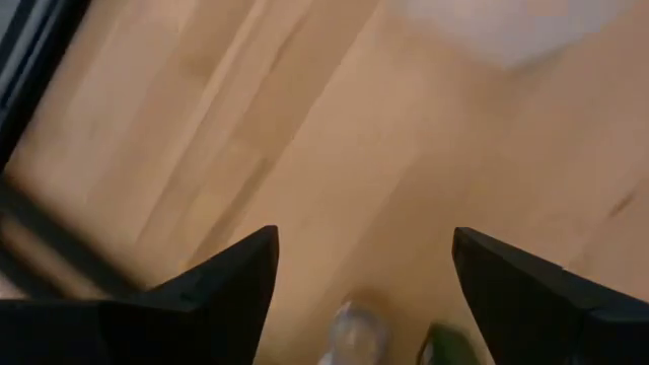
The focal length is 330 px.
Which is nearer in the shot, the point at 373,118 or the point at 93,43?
the point at 373,118

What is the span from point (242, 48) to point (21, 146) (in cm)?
25.4

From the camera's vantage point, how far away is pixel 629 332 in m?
0.049

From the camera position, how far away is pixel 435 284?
0.866 feet

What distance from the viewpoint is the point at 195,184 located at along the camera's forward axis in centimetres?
29.8

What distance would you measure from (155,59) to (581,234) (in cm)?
38.8

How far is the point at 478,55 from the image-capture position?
253 mm

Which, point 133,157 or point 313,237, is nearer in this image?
point 313,237

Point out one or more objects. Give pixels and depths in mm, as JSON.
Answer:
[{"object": "small jar", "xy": [355, 335], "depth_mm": 276}]

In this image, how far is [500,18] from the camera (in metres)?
0.249

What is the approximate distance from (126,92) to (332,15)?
0.205m

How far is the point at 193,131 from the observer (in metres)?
0.298

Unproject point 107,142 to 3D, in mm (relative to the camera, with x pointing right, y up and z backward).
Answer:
(-211, 42, -313)

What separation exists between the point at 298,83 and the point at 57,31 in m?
0.247

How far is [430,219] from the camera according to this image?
0.264 metres

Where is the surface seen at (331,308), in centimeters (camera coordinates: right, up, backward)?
(0.3, -10.4, -27.9)

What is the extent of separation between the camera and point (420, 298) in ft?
0.874

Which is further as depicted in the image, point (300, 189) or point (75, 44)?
point (75, 44)
